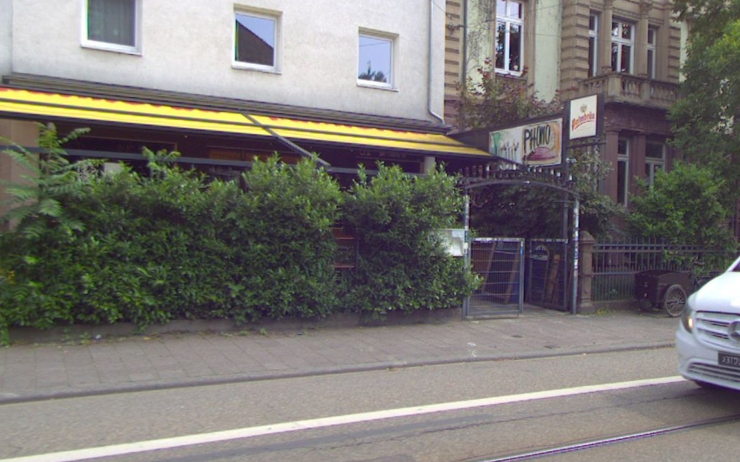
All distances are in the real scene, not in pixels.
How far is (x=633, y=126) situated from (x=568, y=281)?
850 cm

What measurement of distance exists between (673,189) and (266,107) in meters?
9.46

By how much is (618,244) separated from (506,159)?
11.1 ft

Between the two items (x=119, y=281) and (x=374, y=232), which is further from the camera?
(x=374, y=232)

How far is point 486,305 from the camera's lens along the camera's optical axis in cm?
1328

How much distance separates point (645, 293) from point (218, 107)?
9.85 meters

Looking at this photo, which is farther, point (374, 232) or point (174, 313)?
point (374, 232)

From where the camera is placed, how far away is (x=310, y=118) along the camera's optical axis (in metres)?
16.0

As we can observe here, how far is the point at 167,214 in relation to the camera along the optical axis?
1003cm

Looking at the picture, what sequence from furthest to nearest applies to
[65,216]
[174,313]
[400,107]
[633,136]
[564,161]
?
[633,136] > [400,107] > [564,161] > [174,313] > [65,216]

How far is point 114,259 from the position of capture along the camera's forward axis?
31.4ft

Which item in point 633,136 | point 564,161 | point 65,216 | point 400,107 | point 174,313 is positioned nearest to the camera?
point 65,216

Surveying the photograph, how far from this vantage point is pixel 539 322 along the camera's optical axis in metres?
11.7

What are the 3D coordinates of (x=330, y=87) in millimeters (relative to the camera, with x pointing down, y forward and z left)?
(-3446, 17321, 976)

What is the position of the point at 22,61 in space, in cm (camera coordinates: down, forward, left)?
(-328, 1436, 694)

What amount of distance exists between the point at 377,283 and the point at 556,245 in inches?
195

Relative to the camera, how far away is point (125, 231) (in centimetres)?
988

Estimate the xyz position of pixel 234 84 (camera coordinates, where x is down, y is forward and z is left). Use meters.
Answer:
(-3.26, 16.25, 3.13)

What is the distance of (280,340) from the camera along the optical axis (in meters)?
9.57

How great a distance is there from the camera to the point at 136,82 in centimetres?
1533

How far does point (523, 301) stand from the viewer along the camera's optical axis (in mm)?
14140

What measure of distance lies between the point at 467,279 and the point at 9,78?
9563mm
